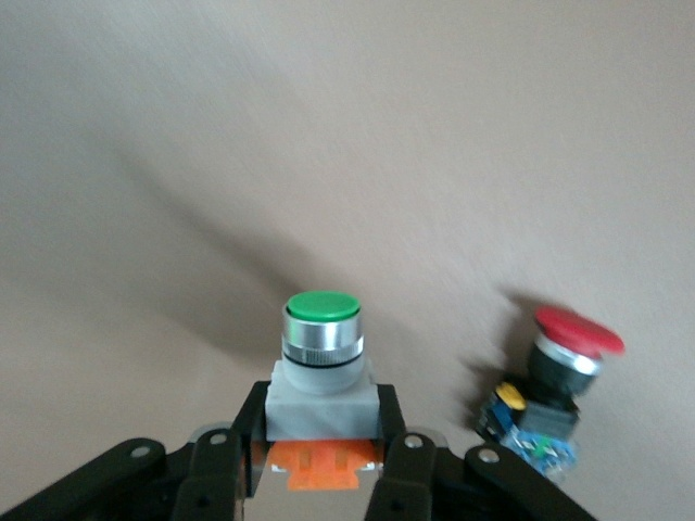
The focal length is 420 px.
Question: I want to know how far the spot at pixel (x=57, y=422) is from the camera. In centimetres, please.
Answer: That's 20.5 centimetres.

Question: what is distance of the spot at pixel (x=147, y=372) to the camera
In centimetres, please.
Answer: It's 20.2 centimetres away.

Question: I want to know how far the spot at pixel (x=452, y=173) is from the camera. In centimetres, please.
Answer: Roughly 19.0 centimetres.

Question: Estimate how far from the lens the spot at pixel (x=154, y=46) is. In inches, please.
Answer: It's roughly 6.9 inches from the lens.

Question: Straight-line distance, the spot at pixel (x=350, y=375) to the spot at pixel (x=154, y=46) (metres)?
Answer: 0.156 metres

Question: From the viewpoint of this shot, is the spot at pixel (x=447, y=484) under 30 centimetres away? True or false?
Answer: True.

